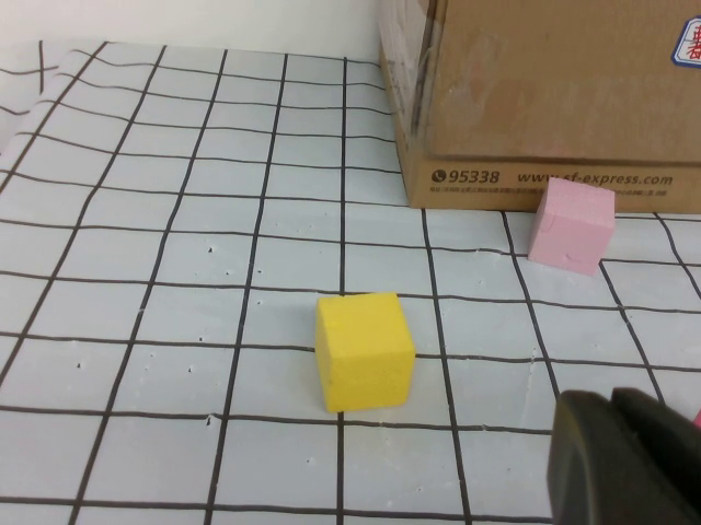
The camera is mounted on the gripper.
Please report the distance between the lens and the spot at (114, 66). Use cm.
That's 51 centimeters.
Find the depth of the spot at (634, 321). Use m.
I'd say 0.34 meters.
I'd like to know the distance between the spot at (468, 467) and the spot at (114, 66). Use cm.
41 centimeters
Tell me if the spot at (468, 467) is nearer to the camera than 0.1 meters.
no
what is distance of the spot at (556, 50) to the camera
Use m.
Its depth is about 0.33 meters.
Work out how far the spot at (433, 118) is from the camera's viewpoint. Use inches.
The camera is 14 inches from the spot at (433, 118).
